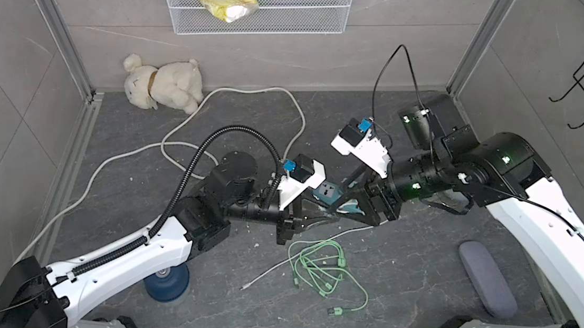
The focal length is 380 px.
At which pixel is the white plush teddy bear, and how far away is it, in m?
(176, 84), 1.112 m
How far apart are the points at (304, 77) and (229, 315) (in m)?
0.722
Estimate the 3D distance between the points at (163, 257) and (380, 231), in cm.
60.5
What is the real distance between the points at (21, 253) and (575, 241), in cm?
99.5
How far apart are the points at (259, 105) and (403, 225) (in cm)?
52.6
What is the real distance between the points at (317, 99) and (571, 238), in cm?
84.2
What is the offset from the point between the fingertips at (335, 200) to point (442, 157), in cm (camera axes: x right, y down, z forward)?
10.3, -8.3, -14.7
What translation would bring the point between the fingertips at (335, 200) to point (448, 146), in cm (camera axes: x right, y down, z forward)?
10.9, -9.7, -14.9
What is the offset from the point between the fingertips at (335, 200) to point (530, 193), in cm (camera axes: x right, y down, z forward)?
16.7, -5.0, -21.2
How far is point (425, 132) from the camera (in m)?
0.510
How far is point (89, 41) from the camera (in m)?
1.131
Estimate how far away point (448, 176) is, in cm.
47.8
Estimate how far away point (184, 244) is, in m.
0.532
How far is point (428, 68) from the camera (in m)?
1.215
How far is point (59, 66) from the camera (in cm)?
110.7
